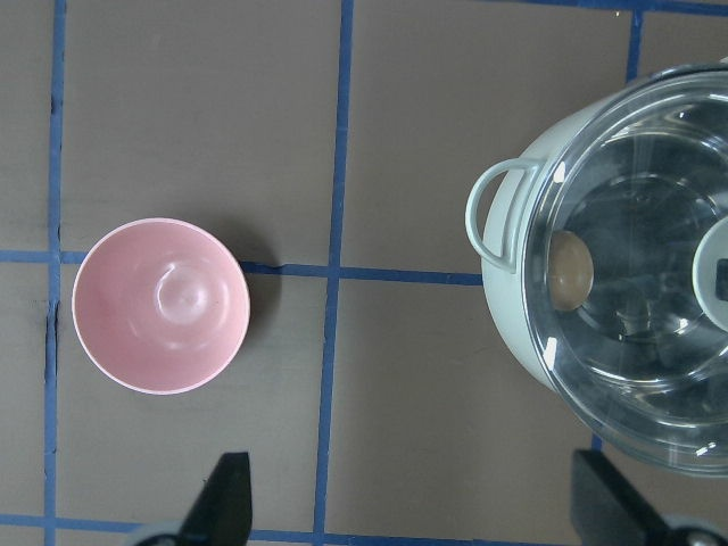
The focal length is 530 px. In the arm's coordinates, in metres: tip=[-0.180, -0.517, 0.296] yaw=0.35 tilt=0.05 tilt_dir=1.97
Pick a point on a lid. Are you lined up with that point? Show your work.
Lid: at (626, 262)
Where the gripper would land: (382, 322)
Gap right in the image ~ 0.192 m
Gap up in the image ~ 0.051 m
Image right, in the arm's axes = (cos(yaw), sin(yaw)) = (cos(0.35), sin(0.35)) = (0.939, 0.343)
Image up, in the arm's axes = (-sin(yaw), cos(yaw)) = (-0.343, 0.939)
Move = gap right * image right + gap up * image up = 0.192 * (0.939, 0.343) + 0.051 * (-0.343, 0.939) = (0.163, 0.114) m
New position = tip + move = (-0.180, -0.517) + (0.163, 0.114) = (-0.017, -0.403) m
Distance to move = sqrt(0.163**2 + 0.114**2) = 0.199 m
Lined up (within 0.02 m)? 0.199 >= 0.02, so no
